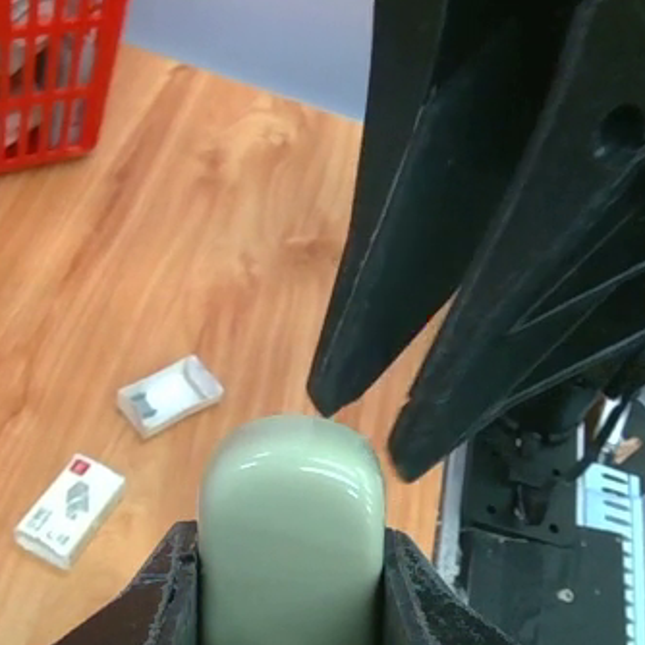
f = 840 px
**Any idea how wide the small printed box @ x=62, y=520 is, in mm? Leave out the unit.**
32

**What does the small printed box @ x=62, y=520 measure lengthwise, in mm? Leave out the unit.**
57

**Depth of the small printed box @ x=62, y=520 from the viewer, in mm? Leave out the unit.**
420

